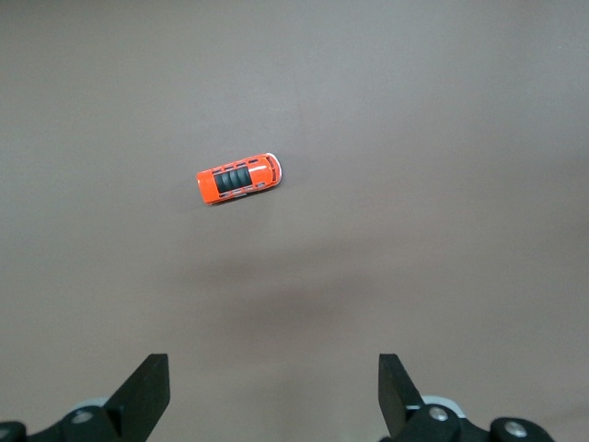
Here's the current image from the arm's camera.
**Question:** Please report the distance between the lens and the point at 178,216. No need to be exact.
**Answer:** The camera is 22 in from the point at 178,216.

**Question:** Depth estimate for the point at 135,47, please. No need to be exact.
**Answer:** The camera is 20 in from the point at 135,47.

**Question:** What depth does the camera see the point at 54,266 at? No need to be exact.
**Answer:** The depth is 22 in.

